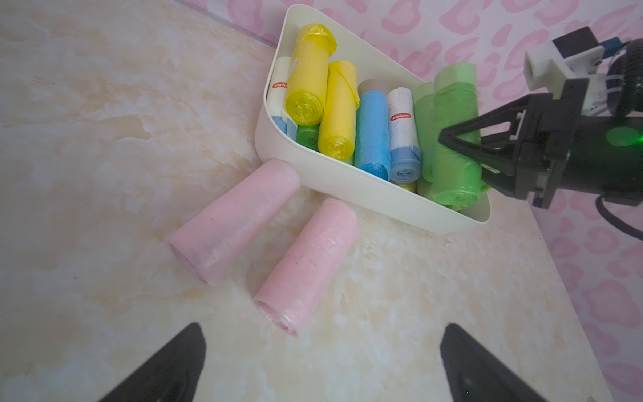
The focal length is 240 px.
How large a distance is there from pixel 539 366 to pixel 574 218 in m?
0.40

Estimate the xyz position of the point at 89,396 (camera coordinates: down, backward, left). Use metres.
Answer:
(0.123, -0.166, 0.157)

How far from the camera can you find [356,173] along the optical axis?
0.27 meters

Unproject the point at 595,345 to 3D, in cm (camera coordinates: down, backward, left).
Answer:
(29.6, -53.5, -60.1)

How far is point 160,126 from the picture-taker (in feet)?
0.86

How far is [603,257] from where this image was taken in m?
0.55

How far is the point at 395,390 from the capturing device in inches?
10.47

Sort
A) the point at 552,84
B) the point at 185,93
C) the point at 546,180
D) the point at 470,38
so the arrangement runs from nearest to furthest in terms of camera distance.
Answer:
the point at 546,180 < the point at 552,84 < the point at 185,93 < the point at 470,38

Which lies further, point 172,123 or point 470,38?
point 470,38

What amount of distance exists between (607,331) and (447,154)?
637mm

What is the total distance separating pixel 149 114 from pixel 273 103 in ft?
0.44

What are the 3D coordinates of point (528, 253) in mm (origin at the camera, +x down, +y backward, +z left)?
(106, -528, -450)

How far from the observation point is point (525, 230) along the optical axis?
56.3cm

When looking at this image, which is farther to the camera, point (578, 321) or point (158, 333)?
point (578, 321)

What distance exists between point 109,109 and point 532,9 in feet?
2.04

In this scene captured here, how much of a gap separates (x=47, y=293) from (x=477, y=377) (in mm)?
265

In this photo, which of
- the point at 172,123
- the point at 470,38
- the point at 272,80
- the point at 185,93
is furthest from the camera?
the point at 470,38

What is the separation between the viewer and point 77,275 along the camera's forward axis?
18.7 centimetres

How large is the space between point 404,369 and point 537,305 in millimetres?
363

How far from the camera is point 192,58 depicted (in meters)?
0.32

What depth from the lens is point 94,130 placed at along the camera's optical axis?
0.23 m

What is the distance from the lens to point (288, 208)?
295mm

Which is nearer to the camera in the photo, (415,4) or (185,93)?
(185,93)
